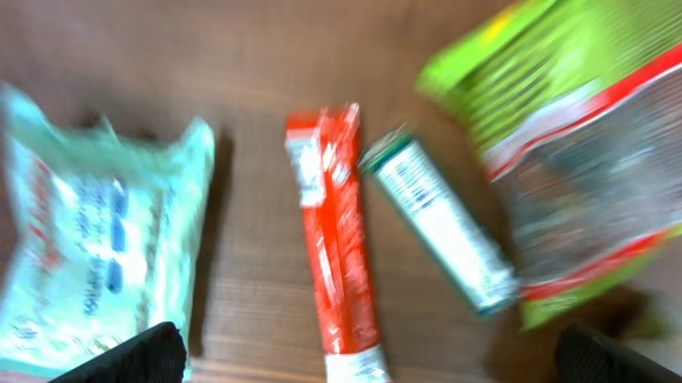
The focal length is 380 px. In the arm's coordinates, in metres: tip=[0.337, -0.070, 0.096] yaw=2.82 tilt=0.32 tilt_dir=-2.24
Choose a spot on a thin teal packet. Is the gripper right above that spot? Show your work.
Thin teal packet: pixel (107, 190)
Spot straight below the gripper: (349, 247)
Offset right in the image ≈ -0.097 m
Offset up in the image ≈ 0.032 m
Image right, in the arm's axes = (cos(yaw), sin(yaw)) = (cos(2.82), sin(2.82)) = (-0.949, 0.316)
Image up, in the arm's axes = (-sin(yaw), cos(yaw)) = (-0.316, -0.949)
Move = offset right * image right + offset up * image up = -0.097 * (-0.949, 0.316) + 0.032 * (-0.316, -0.949) = (0.082, -0.061) m
Target = tip + move = (0.337, -0.070) + (0.082, -0.061) = (0.419, -0.131) m
Distance to move = sqrt(0.082^2 + (-0.061)^2) = 0.102 m
Lined up (within 0.02 m)? 0.102 >= 0.02, so no
